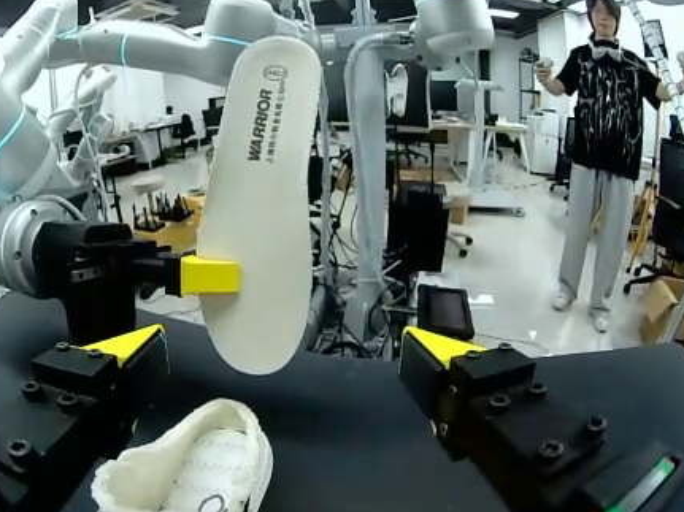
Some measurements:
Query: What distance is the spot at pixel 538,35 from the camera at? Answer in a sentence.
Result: The z-distance from the camera to the spot at pixel 538,35 is 3.77 m.
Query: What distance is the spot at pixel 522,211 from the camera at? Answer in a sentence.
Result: The z-distance from the camera to the spot at pixel 522,211 is 2.96 m.
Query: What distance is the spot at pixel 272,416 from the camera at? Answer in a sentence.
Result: The z-distance from the camera to the spot at pixel 272,416 is 0.30 m.
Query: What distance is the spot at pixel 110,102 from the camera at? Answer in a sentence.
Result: The z-distance from the camera to the spot at pixel 110,102 is 4.18 m.
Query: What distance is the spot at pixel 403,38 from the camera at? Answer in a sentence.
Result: The z-distance from the camera to the spot at pixel 403,38 is 0.74 m.
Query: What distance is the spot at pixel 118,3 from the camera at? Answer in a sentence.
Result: The z-distance from the camera to the spot at pixel 118,3 is 3.06 m.
